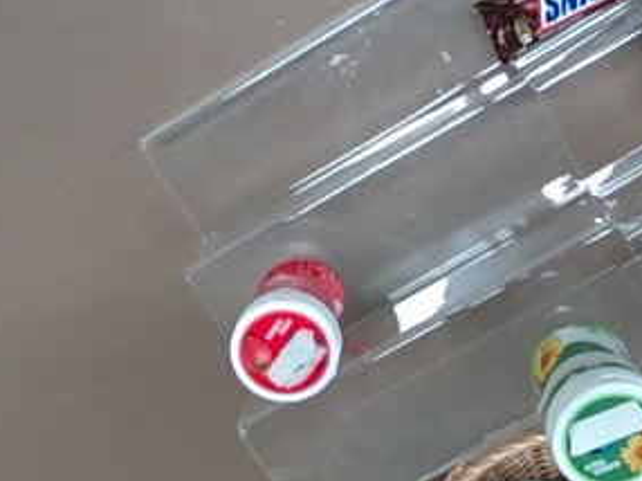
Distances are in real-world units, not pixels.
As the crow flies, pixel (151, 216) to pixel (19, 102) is 0.105 metres.
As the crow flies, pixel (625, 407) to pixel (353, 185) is 0.267 metres.
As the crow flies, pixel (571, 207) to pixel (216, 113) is 0.232 metres.
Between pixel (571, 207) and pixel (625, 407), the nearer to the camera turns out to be pixel (625, 407).
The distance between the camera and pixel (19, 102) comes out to 0.579 metres.
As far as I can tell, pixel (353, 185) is 0.565 metres from the camera.
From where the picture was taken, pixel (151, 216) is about 0.591 metres away.
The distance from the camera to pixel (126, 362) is 0.619 metres.
